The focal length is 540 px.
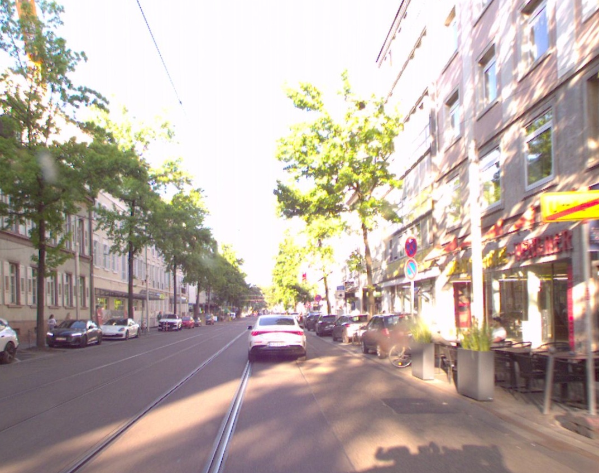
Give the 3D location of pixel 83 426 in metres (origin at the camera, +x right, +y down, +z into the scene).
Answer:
(-2.91, 2.51, 6.81)

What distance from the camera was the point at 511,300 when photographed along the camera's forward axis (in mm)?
26176

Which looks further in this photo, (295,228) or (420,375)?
(295,228)

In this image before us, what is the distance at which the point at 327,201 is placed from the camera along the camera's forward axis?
76.8 ft

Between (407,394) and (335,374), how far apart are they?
339cm

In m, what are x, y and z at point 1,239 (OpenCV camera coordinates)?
(-16.43, 0.16, 28.83)

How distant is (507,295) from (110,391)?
20930mm

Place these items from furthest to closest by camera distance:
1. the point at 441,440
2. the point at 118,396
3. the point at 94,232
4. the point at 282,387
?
the point at 94,232 → the point at 282,387 → the point at 118,396 → the point at 441,440

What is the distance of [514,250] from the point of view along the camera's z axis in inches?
756

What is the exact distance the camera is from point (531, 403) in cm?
844

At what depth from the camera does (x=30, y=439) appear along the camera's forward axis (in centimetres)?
609

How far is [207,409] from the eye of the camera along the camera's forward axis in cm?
810

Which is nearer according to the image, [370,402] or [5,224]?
[370,402]

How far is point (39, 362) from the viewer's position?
17383mm

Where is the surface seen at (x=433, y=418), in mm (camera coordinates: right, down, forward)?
(1892, 2564, 7599)

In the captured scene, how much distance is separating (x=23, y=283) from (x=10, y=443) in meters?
28.3

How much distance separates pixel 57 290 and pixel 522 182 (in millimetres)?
30077

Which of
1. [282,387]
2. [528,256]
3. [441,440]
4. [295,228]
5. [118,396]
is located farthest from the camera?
[295,228]

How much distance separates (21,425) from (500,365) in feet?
26.5

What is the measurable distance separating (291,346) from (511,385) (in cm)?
681

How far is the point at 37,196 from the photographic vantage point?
77.9ft

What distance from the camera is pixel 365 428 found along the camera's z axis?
22.6ft

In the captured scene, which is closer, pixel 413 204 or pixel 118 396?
pixel 118 396
